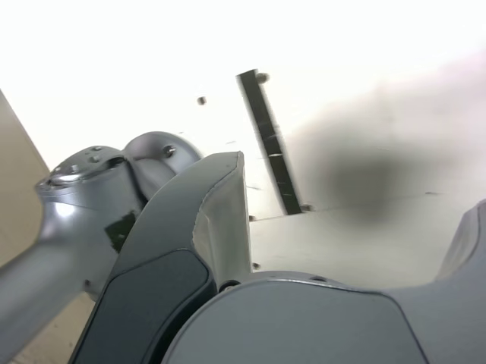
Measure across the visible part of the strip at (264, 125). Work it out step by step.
Real size: about 14.9 cm
Edges: (246, 72), (295, 213)
Size in pixels = sqrt((295 - 246)^2 + (213 - 72)^2) = 149 px
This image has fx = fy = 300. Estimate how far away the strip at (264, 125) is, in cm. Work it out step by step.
Distance from the camera = focal length * real size / size in pixels = 300 * 14.9 / 149 = 30.0 cm
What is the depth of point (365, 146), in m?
0.263
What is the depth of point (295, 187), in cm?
29.8
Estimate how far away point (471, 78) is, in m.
0.220
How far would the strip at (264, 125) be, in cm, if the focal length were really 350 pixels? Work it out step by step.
Distance from the camera = focal length * real size / size in pixels = 350 * 14.9 / 149 = 35.0 cm
